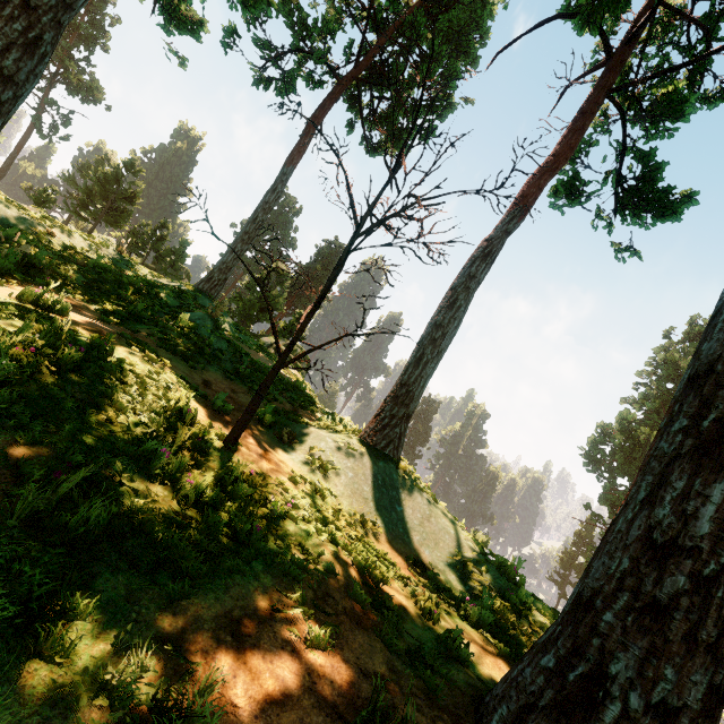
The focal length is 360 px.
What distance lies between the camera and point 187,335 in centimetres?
1004

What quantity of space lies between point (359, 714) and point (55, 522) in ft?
9.24

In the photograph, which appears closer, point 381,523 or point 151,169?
point 381,523

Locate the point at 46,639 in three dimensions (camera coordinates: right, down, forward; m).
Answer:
(-1.99, 1.75, 2.29)

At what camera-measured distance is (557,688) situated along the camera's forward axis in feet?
9.94

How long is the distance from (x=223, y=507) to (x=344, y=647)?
202 cm

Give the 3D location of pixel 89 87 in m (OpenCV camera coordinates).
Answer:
(-31.54, -31.80, 41.97)

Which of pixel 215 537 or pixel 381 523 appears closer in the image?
pixel 215 537

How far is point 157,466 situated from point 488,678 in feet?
14.9

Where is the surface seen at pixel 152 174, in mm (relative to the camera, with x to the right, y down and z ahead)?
(-42861, -38240, 73938)

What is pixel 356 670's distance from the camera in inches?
132

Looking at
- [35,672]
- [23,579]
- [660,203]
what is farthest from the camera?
[660,203]

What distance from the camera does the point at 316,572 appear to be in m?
4.41

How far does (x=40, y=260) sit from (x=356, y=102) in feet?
71.2

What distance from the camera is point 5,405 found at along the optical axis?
3.50m

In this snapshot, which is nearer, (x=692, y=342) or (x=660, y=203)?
(x=660, y=203)

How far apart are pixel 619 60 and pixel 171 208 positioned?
82248 mm

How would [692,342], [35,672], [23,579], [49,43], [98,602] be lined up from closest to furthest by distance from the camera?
[35,672] → [23,579] → [98,602] → [49,43] → [692,342]

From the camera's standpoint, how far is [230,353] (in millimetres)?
11531

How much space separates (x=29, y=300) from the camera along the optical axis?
19.4 ft

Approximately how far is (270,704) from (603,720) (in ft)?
8.37

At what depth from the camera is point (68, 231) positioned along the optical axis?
13.8 metres

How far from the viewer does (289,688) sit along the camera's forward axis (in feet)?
9.36
